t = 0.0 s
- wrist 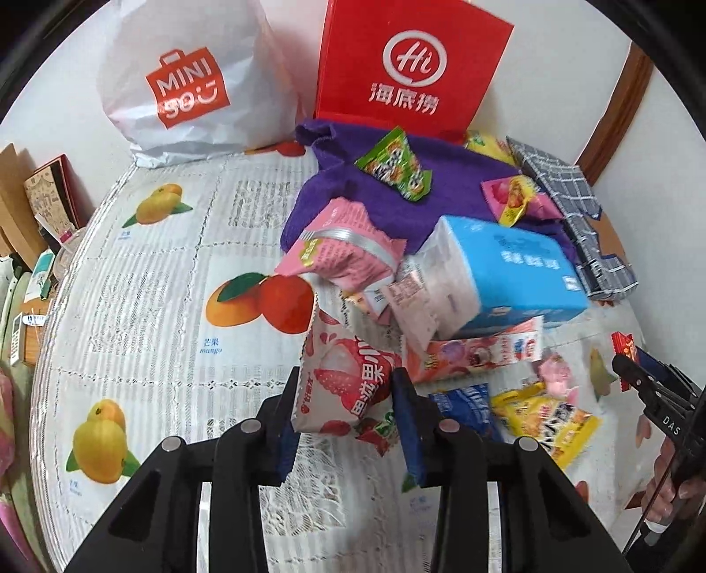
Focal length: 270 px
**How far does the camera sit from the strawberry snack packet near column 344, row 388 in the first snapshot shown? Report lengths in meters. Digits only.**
0.096

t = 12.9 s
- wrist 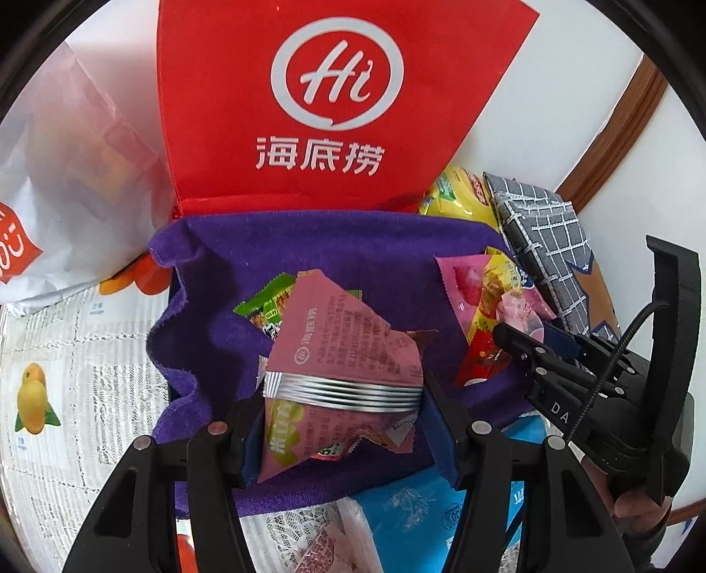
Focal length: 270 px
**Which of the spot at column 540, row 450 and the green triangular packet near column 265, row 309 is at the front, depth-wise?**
spot at column 540, row 450

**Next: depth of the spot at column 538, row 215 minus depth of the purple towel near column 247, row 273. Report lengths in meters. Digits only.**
0.120

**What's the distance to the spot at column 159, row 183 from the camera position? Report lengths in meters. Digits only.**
0.175

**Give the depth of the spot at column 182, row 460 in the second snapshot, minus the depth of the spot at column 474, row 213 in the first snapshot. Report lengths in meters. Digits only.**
-0.238

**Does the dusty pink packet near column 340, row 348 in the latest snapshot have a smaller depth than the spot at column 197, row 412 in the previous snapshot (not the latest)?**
yes

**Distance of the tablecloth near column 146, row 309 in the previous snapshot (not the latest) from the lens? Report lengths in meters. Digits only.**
0.170

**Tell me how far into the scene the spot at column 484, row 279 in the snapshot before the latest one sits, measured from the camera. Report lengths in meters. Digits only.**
0.165

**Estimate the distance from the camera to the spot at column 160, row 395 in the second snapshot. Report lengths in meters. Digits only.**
0.150

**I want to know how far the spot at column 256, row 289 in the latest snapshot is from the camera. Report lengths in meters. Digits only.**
0.205

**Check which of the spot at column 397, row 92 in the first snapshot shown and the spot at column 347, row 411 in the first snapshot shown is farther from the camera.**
spot at column 397, row 92 in the first snapshot shown

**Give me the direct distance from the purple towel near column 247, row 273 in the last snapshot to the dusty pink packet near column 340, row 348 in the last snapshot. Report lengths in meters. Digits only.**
0.151

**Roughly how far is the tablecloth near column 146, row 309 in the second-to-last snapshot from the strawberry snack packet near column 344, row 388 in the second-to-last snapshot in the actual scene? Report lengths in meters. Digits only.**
0.176

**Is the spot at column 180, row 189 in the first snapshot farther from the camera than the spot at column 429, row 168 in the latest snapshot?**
yes

